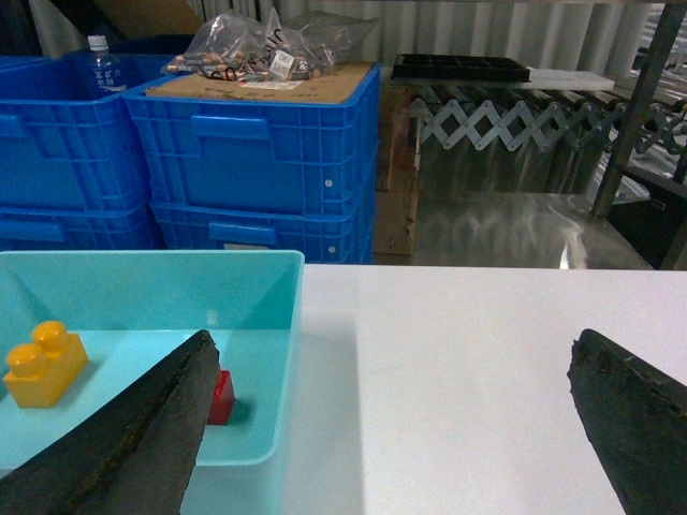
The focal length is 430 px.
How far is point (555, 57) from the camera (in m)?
1.852
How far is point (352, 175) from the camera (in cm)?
62.3
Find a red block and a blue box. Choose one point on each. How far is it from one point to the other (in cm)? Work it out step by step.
Red block: at (222, 397), depth ≈ 36.0 cm
Blue box: at (277, 158), depth ≈ 58.6 cm
Gap across the image ≈ 25.8 cm
Depth gap = 58.6 − 36.0 = 22.6 cm
Total distance = √(gap across the image² + depth gap²) = √(25.8² + 22.6²) = 34.3 cm
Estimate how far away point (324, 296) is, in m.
0.541
